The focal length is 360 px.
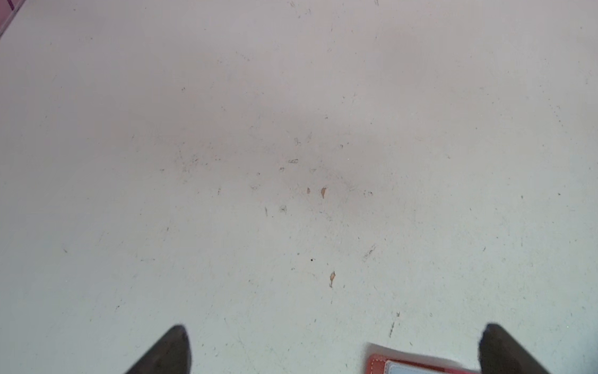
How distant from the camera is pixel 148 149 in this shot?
12.00 inches

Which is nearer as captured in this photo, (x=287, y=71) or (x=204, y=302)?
(x=204, y=302)

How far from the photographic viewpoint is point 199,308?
0.914 ft

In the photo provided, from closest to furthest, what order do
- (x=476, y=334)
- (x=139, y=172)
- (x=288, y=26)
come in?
(x=476, y=334) < (x=139, y=172) < (x=288, y=26)

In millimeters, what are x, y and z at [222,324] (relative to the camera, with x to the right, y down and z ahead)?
(-54, 91, 276)

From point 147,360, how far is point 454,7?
38.6 centimetres

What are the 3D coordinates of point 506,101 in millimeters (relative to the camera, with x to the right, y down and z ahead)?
(201, -78, 319)

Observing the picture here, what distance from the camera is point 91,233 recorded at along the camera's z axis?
0.290m

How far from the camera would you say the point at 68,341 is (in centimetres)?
27.4

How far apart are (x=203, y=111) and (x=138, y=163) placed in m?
0.064

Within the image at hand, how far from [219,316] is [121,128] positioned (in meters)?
0.164

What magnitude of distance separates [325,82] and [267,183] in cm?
10.2

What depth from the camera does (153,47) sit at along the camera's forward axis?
0.326 m

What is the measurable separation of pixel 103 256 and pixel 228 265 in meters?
0.091

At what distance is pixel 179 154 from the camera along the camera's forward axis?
0.304 meters

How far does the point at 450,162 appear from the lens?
0.304 m

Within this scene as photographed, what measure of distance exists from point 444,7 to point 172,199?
314 millimetres

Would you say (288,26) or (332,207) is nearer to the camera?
(332,207)

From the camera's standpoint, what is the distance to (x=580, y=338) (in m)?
0.272

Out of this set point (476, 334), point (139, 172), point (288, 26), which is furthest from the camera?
point (288, 26)

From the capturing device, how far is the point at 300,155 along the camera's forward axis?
30.4 centimetres

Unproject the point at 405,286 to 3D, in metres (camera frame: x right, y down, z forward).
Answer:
(0.084, 0.071, 0.281)

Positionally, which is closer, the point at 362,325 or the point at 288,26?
the point at 362,325
